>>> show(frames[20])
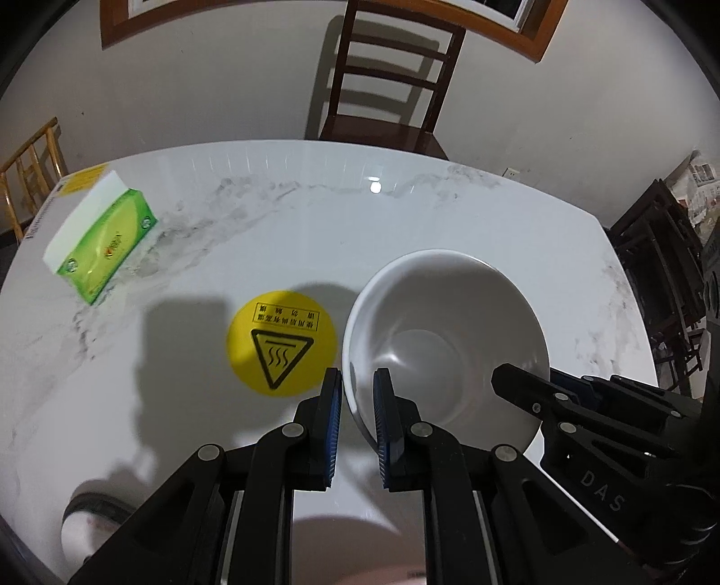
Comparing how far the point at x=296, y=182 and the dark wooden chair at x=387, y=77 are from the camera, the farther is the dark wooden chair at x=387, y=77.
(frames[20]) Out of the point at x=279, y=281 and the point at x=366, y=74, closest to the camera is the point at x=279, y=281.
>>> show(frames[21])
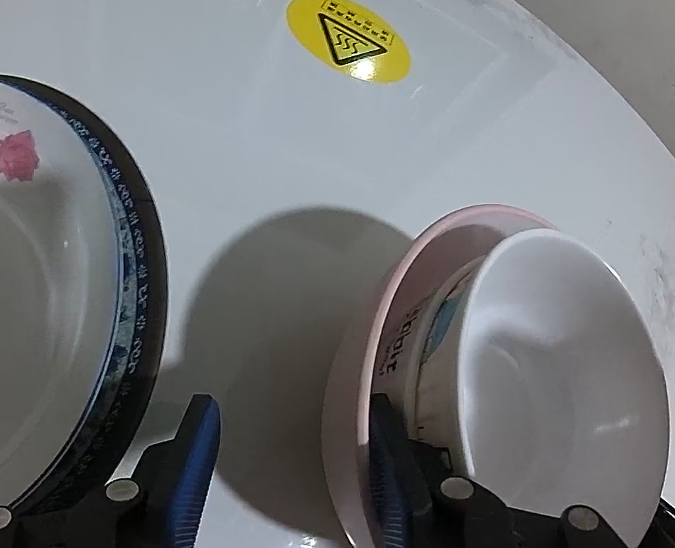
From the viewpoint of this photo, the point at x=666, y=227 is 47 cm away.
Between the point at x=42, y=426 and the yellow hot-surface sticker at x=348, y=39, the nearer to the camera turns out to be the point at x=42, y=426.
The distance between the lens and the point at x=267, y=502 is 16 cm.
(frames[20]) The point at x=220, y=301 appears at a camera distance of 24 cm.
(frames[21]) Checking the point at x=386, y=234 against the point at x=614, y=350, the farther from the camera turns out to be the point at x=386, y=234.
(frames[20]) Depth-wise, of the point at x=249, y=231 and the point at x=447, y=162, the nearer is the point at x=249, y=231.
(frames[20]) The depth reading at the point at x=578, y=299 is 33 cm.
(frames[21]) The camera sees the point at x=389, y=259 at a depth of 22 cm.
